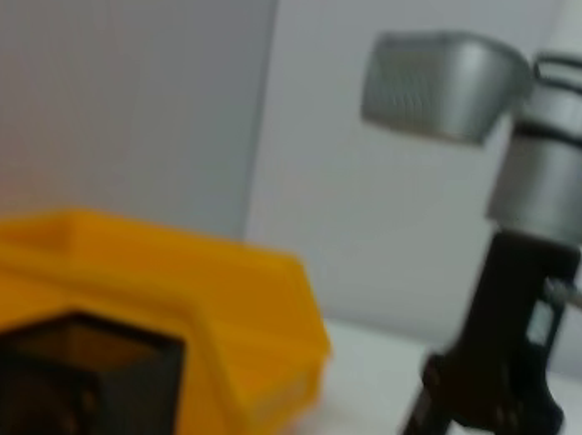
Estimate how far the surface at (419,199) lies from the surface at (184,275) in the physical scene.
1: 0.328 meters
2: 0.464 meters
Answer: 1
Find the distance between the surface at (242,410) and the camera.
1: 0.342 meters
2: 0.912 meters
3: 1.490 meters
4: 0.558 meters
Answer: 4
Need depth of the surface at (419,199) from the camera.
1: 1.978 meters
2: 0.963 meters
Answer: 2
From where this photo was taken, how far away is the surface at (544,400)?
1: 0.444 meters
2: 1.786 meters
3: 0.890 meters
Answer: 1
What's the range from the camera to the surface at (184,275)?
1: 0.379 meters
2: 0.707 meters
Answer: 2
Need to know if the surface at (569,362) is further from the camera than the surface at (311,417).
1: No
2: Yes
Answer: 2
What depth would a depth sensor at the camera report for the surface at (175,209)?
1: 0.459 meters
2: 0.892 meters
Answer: 2
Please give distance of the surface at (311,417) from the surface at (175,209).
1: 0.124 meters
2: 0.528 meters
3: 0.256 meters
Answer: 3
